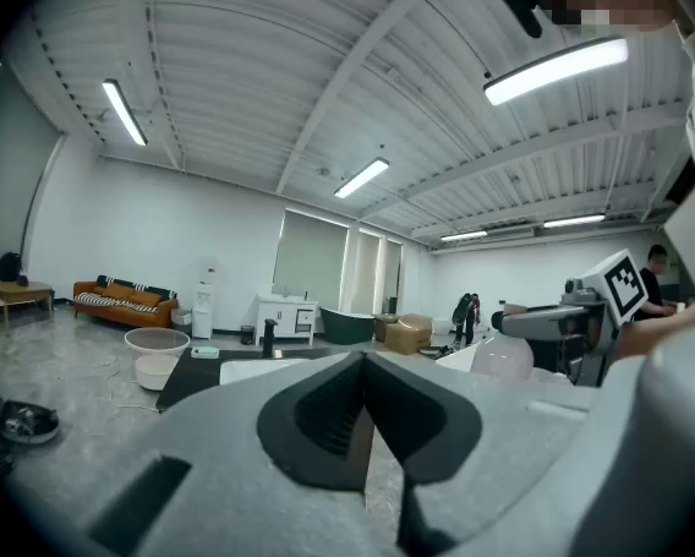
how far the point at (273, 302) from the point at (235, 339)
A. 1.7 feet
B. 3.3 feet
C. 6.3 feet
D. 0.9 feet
B
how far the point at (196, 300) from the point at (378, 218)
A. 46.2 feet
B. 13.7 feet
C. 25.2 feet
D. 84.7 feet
B
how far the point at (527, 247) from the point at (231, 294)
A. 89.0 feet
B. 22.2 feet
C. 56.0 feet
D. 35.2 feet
B
